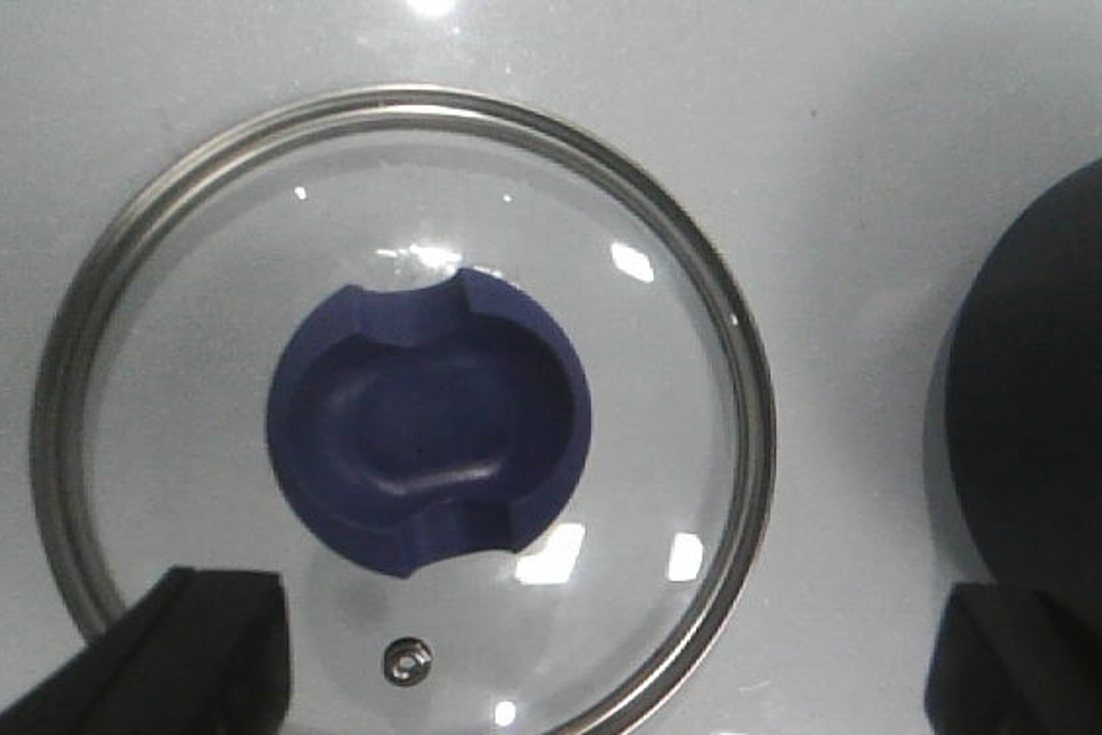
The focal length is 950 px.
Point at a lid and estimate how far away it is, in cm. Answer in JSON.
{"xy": [406, 355], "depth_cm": 19.1}
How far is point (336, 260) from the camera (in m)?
0.239
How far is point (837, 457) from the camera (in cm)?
26.0
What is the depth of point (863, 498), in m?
0.260
